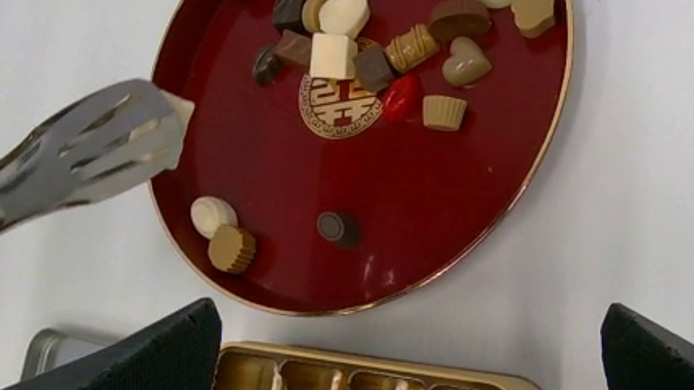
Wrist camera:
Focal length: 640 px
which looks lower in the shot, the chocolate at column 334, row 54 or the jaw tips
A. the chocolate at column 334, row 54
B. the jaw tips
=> B. the jaw tips
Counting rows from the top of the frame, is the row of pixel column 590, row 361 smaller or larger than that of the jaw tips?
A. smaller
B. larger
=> B. larger
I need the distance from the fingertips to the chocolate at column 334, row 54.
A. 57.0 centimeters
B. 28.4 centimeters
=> B. 28.4 centimeters
